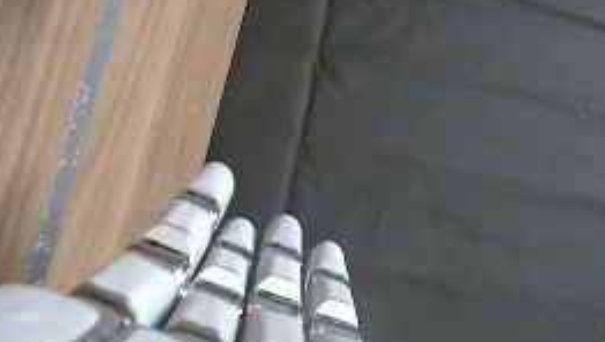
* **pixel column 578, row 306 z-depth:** 50.3 cm
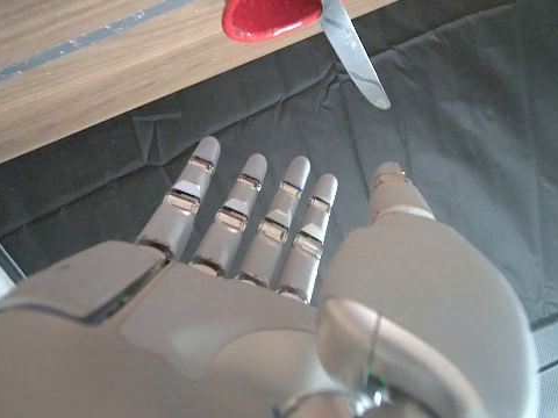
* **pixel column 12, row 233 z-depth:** 52.6 cm
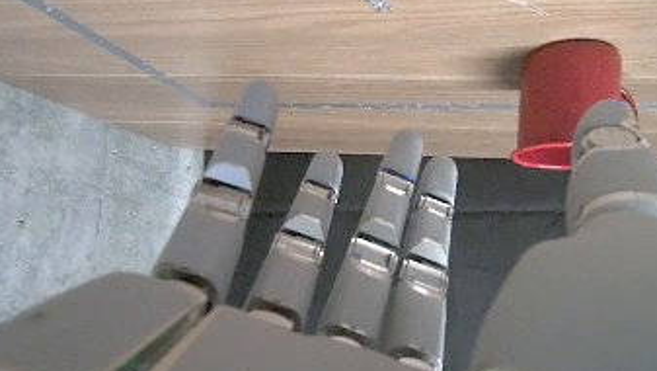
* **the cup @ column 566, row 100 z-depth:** 32.4 cm
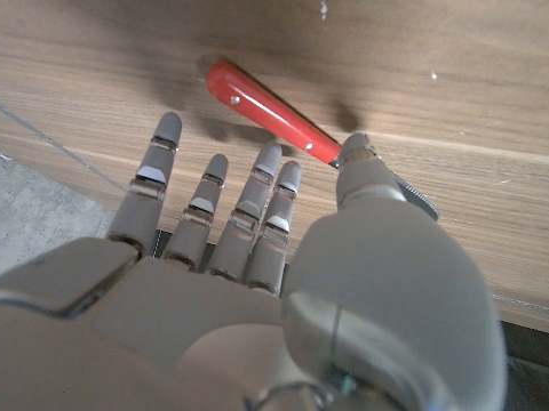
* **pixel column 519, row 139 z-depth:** 13.3 cm
